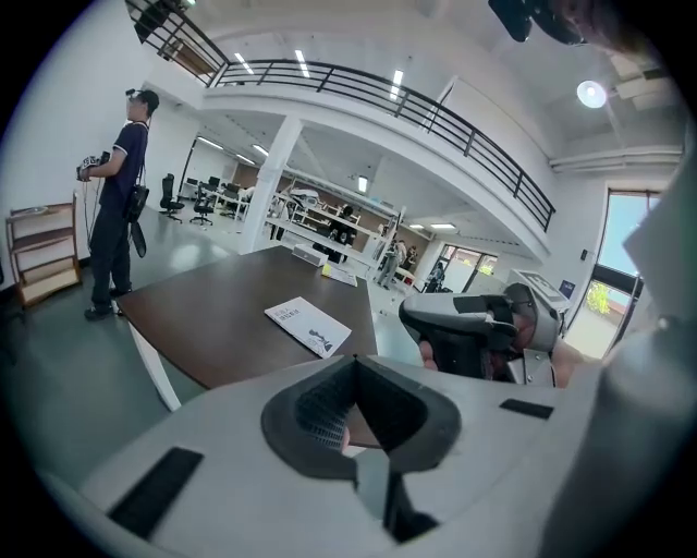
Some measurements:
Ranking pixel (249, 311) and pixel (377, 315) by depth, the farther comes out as pixel (377, 315).
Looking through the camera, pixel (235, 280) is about 61.9 centimetres away.
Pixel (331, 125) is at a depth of 197.0 centimetres.
